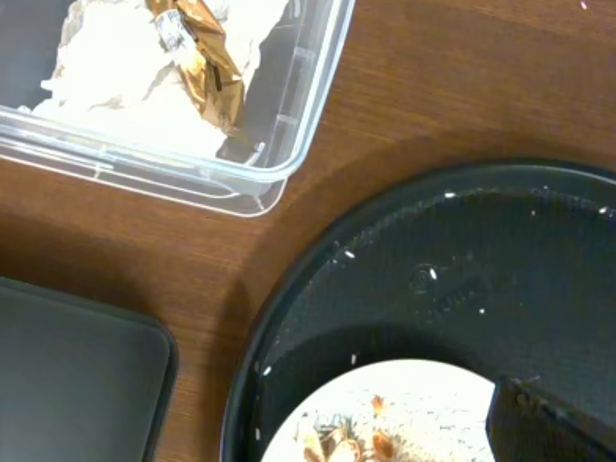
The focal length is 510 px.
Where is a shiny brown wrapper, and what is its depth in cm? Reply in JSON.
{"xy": [192, 35], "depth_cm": 29.5}
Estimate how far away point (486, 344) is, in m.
0.313
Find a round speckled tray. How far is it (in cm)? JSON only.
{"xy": [528, 271], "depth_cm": 32.0}
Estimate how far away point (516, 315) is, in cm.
31.6
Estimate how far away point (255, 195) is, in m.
0.324
